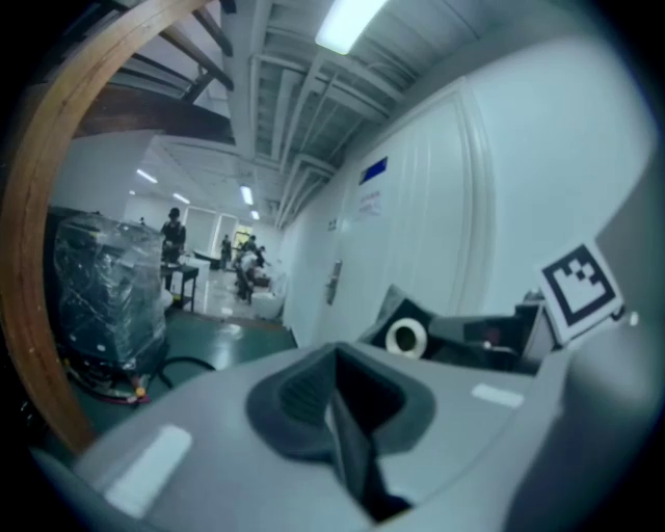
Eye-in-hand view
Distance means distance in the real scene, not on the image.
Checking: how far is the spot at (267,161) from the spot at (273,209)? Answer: 6.6 ft.
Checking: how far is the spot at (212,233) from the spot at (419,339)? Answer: 18.7 ft.
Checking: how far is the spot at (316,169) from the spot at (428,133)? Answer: 4.9 ft.
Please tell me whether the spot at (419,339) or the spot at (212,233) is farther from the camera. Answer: The spot at (212,233).
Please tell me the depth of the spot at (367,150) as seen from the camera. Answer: 3.5 ft.
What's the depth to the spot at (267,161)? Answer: 6.3 ft.
